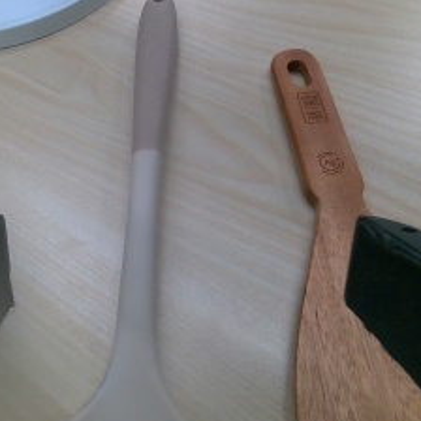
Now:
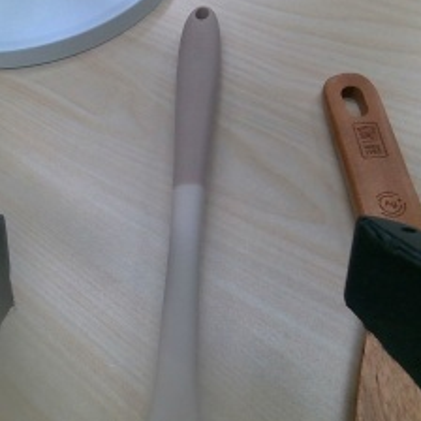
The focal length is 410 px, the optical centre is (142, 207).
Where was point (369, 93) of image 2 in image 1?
[312, 66]
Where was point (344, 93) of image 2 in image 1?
[290, 66]
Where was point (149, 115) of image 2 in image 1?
[110, 92]
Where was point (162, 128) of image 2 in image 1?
[123, 104]
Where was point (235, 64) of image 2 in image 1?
[191, 44]
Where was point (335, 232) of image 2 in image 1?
[282, 190]
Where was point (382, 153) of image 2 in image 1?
[323, 118]
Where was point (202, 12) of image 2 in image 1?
out of view
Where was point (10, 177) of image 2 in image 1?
out of view
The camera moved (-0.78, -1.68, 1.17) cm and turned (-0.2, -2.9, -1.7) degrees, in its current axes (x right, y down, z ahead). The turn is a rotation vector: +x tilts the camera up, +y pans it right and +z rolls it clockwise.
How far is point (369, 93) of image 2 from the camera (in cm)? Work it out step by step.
In image 1: (312, 66)
Lens distortion: small
With the camera's turn undone = (312, 66) rotated by (0.2, 2.9, 1.7) degrees = (341, 67)
Parallax in x = 341 − 369 = -28 px
Pixels from centre = 341 − 142 = 199 px
Depth = (focal length × move right − pixels from centre × move ahead) / parallax = (410 × (-0.78) − 199 × 1.17) / (-28) = (-319.8 − 232.83) / (-28) = -552.63 / (-28) = 19.7 cm
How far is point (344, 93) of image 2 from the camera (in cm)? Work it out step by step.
In image 1: (290, 66)
Lens distortion: small
With the camera's turn undone = (290, 66) rotated by (0.2, 2.9, 1.7) degrees = (318, 66)
Parallax in y = 66 − 93 = -27 px
Pixels from centre = 66 − 207 = -141 px
Depth = (focal length × move down − pixels from centre × move ahead) / parallax = (410 × (-1.68) − (-141) × 1.17) / (-27) = (-688.8 − (-164.97)) / (-27) = -523.83 / (-27) = 19.4 cm
